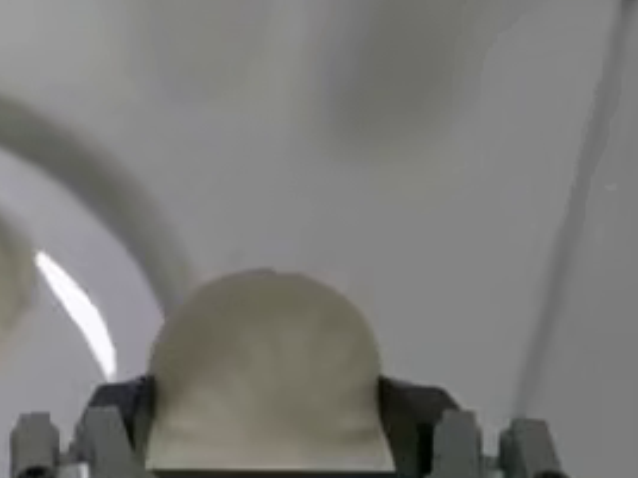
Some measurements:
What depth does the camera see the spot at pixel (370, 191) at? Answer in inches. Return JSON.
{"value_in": 17.6}
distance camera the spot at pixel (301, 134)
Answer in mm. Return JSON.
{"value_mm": 431}
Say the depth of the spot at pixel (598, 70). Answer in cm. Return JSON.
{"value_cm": 49.1}
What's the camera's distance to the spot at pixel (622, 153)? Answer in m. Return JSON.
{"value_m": 0.501}
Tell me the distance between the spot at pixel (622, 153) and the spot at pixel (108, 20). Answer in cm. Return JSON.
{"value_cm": 32.0}
